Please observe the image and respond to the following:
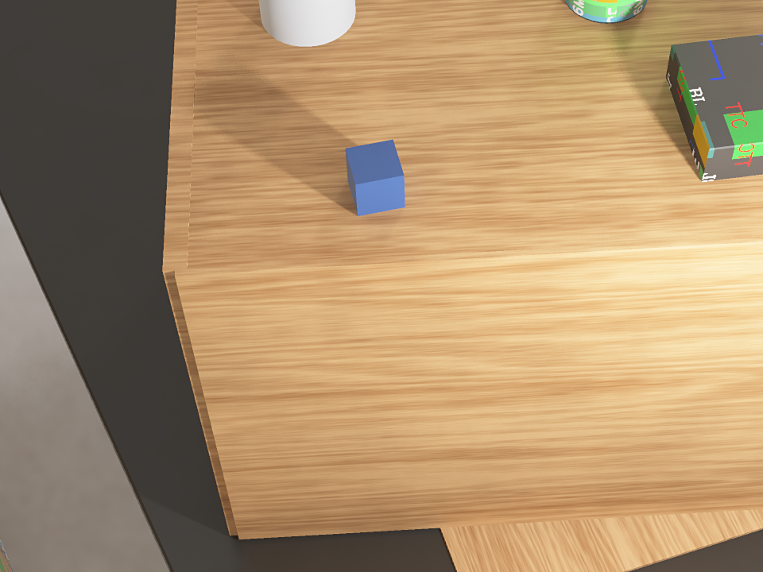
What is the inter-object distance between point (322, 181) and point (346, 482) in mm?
252

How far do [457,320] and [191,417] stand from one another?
34.4 centimetres

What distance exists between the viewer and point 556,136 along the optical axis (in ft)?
2.790

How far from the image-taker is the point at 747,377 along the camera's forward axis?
2.990 ft

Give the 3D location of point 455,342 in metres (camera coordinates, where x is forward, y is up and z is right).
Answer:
(0.865, -0.034, 0.044)

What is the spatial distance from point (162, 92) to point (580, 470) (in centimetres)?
56.2

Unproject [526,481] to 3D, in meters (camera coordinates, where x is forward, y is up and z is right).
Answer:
(1.006, -0.135, 0.100)

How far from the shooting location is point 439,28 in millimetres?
907

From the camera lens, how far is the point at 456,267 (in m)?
0.805

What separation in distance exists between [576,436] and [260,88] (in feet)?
1.011

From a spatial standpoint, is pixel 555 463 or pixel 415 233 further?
pixel 555 463

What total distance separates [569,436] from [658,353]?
10.4 centimetres

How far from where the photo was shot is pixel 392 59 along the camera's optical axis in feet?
2.928

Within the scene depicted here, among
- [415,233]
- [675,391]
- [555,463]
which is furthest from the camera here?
[555,463]

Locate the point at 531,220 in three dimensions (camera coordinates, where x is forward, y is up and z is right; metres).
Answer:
(0.814, 0.037, 0.084)

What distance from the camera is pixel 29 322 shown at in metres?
1.932

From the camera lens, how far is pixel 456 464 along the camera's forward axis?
982mm

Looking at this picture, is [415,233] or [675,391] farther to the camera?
[675,391]

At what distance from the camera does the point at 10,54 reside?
1.365m

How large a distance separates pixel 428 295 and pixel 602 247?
0.334ft

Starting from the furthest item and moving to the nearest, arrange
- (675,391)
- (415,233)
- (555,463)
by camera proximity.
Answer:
(555,463) → (675,391) → (415,233)

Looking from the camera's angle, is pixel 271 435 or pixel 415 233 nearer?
pixel 415 233

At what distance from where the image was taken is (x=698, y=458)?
0.991 m
